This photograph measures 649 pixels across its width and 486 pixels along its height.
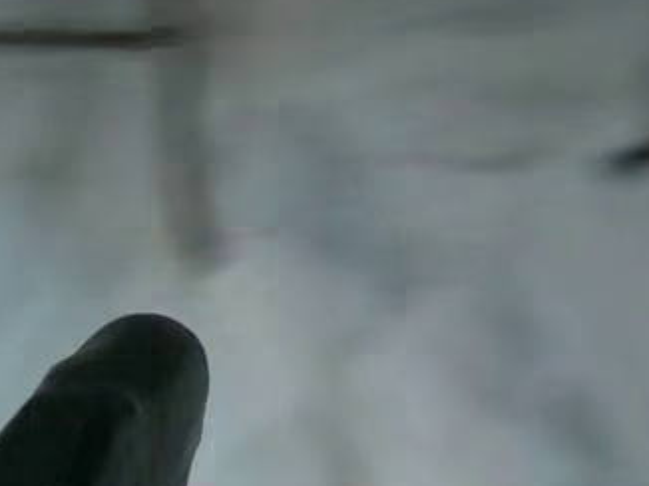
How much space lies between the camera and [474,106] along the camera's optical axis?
2.709 feet

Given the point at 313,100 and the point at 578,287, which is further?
the point at 313,100

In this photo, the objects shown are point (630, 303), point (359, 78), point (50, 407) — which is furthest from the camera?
point (359, 78)

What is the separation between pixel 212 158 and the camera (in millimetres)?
945

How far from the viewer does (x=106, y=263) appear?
0.971 meters

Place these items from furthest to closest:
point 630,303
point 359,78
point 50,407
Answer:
1. point 359,78
2. point 630,303
3. point 50,407

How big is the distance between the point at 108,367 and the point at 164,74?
0.982 m

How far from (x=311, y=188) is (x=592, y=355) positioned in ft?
1.110

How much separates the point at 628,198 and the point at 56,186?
27.29 inches

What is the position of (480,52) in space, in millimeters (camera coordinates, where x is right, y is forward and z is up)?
(161, 841, 195)

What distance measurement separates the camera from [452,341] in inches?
30.40

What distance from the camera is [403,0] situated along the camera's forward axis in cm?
89.7

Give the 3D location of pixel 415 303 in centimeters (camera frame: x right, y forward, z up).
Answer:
(8.9, 79.3, -5.9)

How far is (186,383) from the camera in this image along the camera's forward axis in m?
0.096

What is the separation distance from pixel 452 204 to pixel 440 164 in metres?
0.044

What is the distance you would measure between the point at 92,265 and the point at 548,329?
1.760ft

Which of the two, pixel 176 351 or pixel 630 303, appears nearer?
pixel 176 351

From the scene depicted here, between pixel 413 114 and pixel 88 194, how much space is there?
16.64 inches

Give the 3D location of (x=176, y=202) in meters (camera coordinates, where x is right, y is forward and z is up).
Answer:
(-0.167, 0.950, 0.045)

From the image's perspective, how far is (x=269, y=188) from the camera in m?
0.895

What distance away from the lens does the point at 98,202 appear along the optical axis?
1012mm

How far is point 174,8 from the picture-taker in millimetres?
1060
